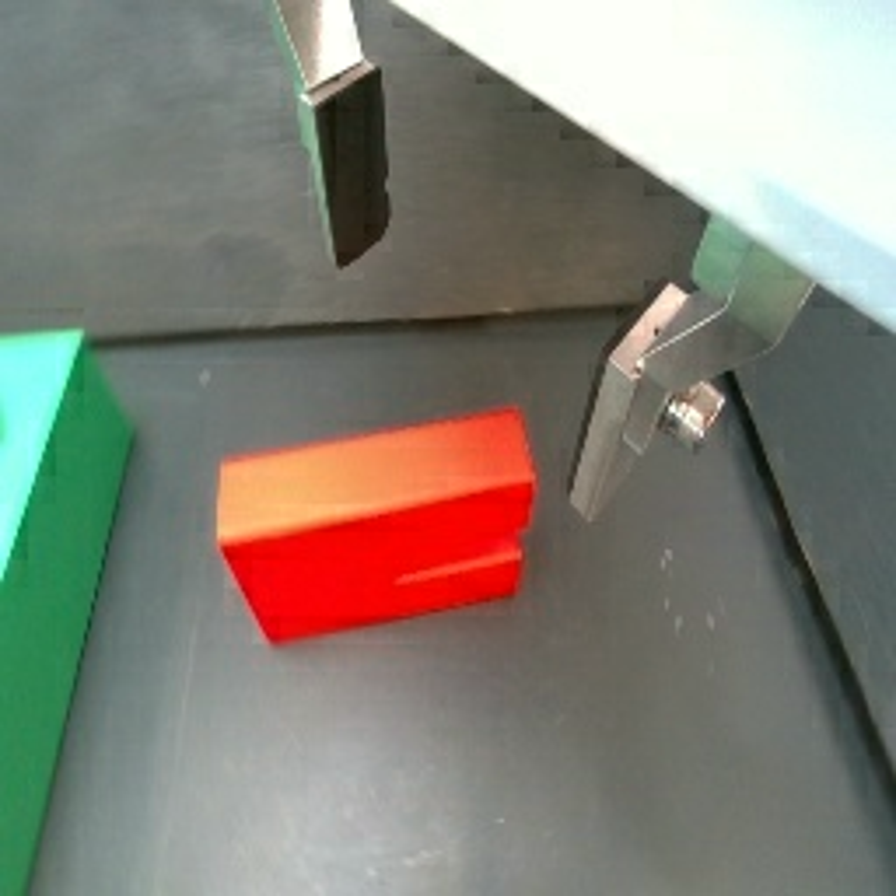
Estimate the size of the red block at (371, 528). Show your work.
Real size ≈ 9.9 cm
Edge pixels: (224, 555), (531, 499)
Size in the image = sqrt((531 - 224)^2 + (555 - 499)^2) = 312 px
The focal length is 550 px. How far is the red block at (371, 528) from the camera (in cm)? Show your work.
Depth = focal length * real size / size in the image = 550 * 9.9 / 312 = 17.5 cm
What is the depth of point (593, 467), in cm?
12.6
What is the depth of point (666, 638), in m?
0.215
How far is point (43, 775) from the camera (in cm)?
19.0
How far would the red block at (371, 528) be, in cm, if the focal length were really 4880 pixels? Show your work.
Depth = focal length * real size / size in the image = 4880 * 9.9 / 312 = 154.8 cm
